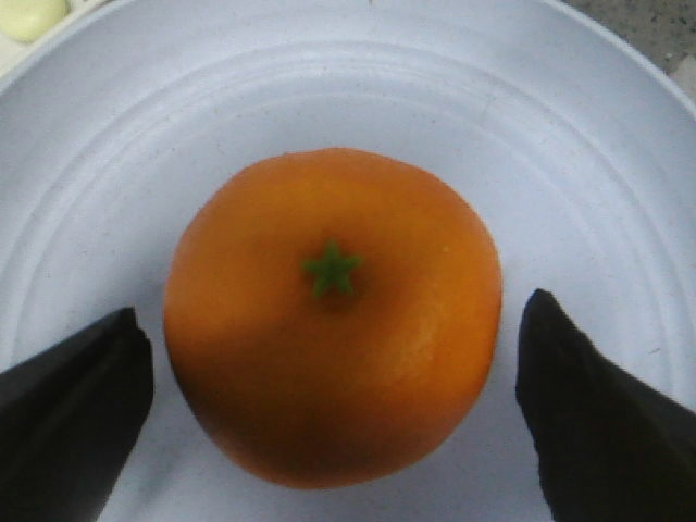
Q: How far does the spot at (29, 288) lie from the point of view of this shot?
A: 14.8 cm
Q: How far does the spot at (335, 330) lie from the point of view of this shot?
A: 9.6 cm
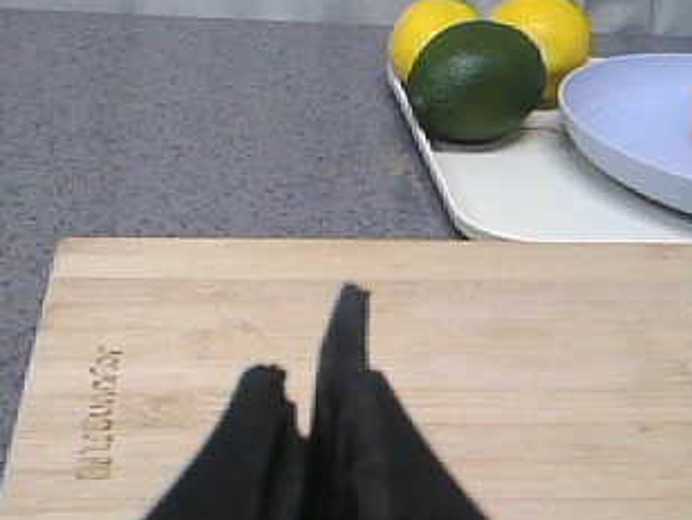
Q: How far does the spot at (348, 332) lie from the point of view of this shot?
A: 12.6 cm
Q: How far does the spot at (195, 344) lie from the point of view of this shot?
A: 39.9 cm
